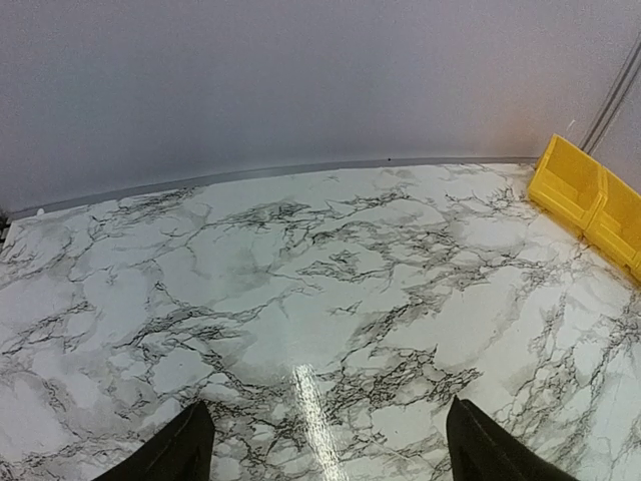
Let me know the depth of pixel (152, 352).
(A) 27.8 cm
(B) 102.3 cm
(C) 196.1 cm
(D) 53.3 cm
A

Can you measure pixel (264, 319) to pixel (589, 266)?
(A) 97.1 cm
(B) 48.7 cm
B

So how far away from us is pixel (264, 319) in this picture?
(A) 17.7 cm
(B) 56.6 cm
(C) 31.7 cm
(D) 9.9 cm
C

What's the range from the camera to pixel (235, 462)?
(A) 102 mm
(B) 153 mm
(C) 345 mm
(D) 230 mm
D

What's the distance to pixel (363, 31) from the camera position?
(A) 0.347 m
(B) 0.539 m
A

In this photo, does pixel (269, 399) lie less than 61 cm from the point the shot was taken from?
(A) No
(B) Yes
B

